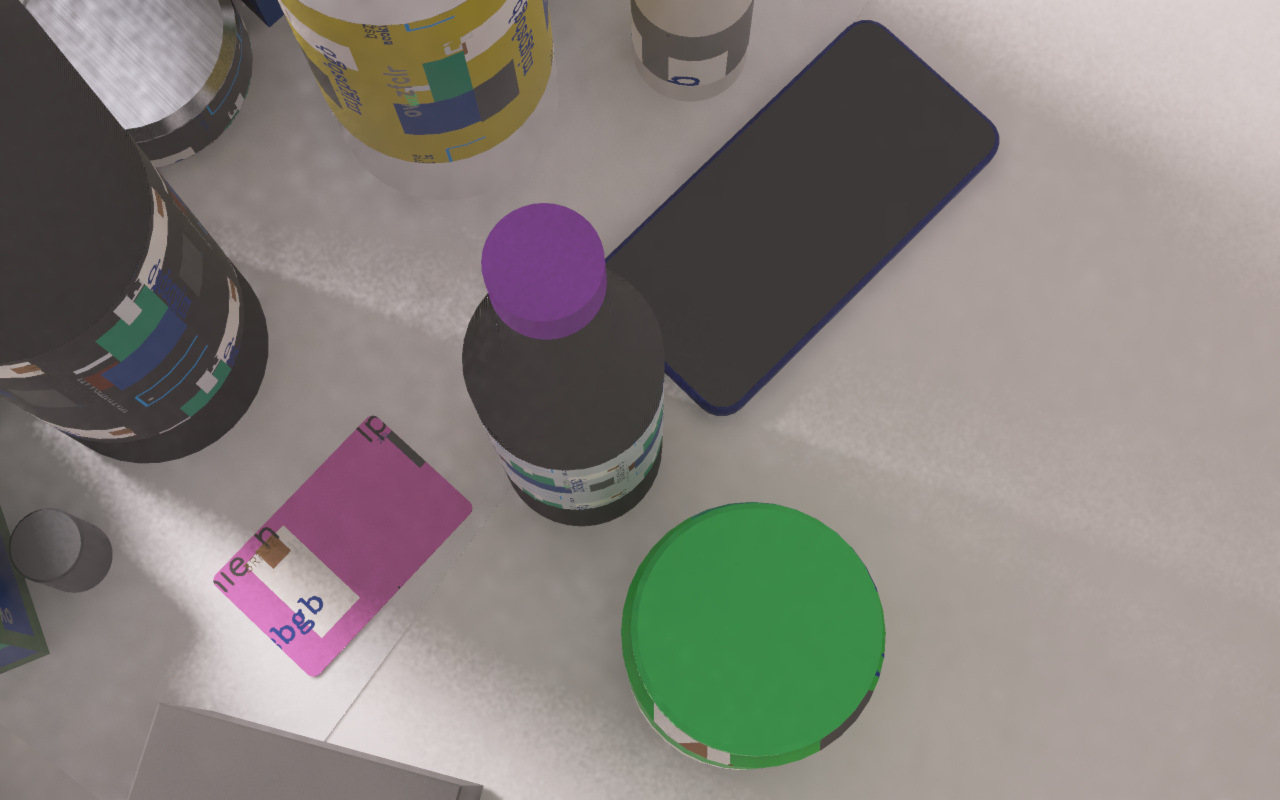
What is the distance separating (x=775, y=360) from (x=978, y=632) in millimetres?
125

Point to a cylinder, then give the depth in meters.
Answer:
(60, 550), 0.592 meters

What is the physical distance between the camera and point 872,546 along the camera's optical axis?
2.048ft

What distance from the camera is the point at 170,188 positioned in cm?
53.4

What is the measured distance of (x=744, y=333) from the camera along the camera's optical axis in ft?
2.08

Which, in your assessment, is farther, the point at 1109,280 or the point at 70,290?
the point at 1109,280

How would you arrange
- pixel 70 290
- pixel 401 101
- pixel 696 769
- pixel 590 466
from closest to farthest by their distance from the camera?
1. pixel 70 290
2. pixel 590 466
3. pixel 401 101
4. pixel 696 769

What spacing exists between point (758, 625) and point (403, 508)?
0.17 meters

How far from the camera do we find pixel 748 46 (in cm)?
66.8

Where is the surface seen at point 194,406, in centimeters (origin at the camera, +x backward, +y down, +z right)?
(-59.0, 0.2, -15.6)

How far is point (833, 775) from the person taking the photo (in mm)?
606

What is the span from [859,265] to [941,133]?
6.3 cm

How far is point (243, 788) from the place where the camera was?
0.54m

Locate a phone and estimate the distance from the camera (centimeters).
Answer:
[801,212], 64.4 centimeters

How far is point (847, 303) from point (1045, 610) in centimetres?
13.6

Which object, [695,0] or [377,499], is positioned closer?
[695,0]

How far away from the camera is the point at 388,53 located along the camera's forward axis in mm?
523

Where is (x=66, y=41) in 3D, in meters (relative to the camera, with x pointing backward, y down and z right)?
(-0.633, -0.135, -0.215)

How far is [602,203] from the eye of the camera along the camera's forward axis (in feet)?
2.15
